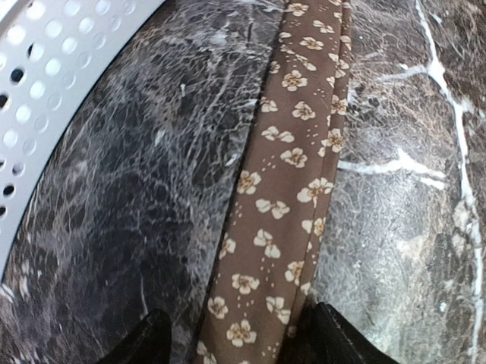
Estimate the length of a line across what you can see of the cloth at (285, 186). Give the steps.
Real span ≈ 3.9 cm
Edges: (240, 175), (330, 197)
Span in pixels = √((330 - 240)² + (197 - 175)²) = 93 px
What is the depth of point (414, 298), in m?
0.090
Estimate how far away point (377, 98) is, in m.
0.114
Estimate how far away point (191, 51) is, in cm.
13.9
